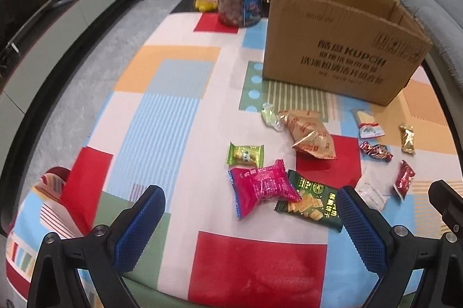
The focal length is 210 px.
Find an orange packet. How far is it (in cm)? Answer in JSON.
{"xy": [310, 134], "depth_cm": 23.3}
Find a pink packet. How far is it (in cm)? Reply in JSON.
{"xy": [253, 185], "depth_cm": 21.3}
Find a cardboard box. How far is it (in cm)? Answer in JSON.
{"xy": [340, 38], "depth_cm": 22.8}
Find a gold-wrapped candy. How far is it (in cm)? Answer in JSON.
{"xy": [407, 134], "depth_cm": 27.6}
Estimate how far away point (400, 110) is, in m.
0.317
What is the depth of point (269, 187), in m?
0.211
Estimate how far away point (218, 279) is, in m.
0.183
